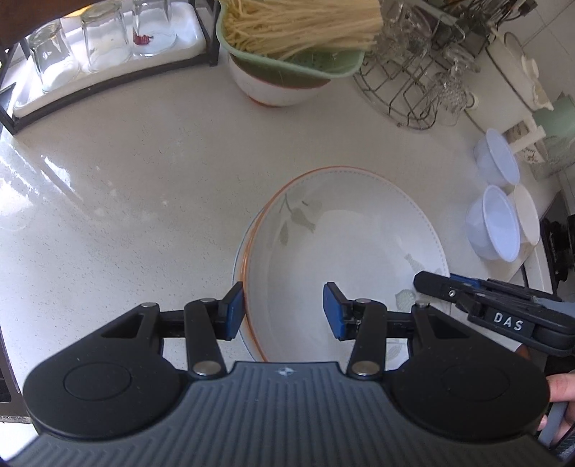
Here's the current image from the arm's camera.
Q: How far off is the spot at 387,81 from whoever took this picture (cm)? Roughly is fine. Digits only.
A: 37
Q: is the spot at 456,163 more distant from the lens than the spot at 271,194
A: yes
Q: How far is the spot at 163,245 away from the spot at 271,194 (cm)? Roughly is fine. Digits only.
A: 11
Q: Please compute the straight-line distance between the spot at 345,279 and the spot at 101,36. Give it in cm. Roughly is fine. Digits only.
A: 39
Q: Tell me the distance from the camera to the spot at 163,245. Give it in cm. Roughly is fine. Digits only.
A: 21
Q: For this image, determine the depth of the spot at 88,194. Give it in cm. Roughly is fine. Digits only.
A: 20
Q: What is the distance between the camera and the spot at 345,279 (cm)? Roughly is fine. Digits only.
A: 21
